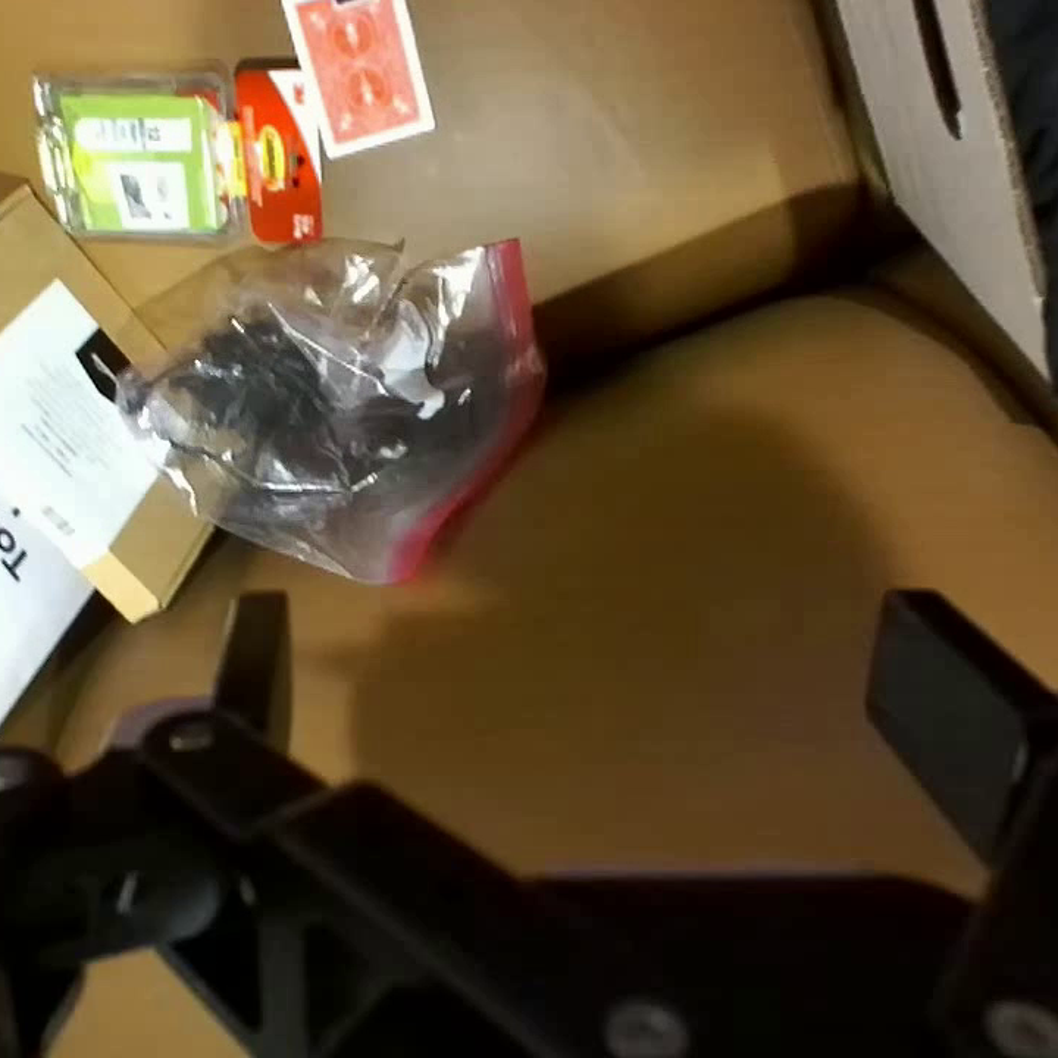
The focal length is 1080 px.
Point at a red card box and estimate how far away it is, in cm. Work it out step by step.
Location: (363, 72)
Opposite edges: (305, 81), (417, 49)
Apparent size = √((417 − 305)² + (81 − 49)²) = 116 px
Real size ≈ 6.7 cm
Distance = focal length × real size ÷ apparent size = 1080 × 6.7 ÷ 116 = 62.4 cm
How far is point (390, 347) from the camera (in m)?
0.683
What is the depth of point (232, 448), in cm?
68.5
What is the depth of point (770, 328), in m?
0.664
